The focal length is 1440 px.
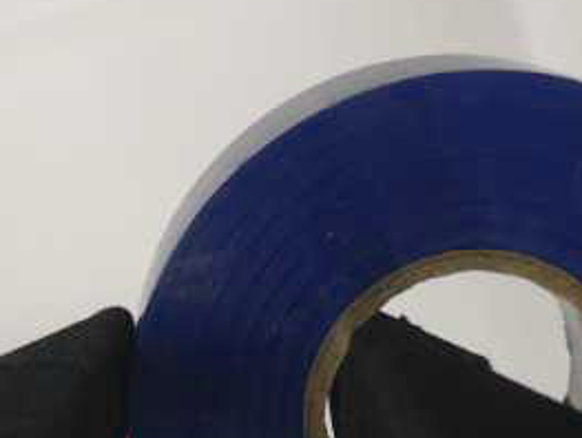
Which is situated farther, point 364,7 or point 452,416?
point 364,7

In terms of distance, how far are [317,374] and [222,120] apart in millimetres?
152

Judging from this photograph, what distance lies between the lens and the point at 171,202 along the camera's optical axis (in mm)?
288

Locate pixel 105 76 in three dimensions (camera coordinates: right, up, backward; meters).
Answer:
(-0.037, 0.028, -0.284)

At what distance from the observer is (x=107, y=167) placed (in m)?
0.285

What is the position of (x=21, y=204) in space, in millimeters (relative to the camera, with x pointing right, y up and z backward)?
(-53, 3, -281)

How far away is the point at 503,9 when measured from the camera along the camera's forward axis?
0.983 ft

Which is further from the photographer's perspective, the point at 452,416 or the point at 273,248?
the point at 273,248

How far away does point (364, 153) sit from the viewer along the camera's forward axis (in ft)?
0.454

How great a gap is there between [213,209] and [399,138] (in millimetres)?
19

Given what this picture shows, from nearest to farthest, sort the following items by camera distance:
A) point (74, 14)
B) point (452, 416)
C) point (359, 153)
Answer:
point (452, 416), point (359, 153), point (74, 14)

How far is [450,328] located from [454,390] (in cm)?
18.1

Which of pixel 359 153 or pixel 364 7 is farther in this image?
pixel 364 7

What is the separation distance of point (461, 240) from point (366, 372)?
0.059ft

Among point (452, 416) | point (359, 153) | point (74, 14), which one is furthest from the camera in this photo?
point (74, 14)

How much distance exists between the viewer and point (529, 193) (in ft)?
0.463

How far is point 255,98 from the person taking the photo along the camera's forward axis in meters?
0.290

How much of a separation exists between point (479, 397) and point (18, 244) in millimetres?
178

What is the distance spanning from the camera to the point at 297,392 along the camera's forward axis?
0.143 metres

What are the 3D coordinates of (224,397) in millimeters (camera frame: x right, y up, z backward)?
(-7, -18, -142)

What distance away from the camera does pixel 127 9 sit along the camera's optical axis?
0.930 ft

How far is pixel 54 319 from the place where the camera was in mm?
284

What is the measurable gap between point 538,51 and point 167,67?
0.077m
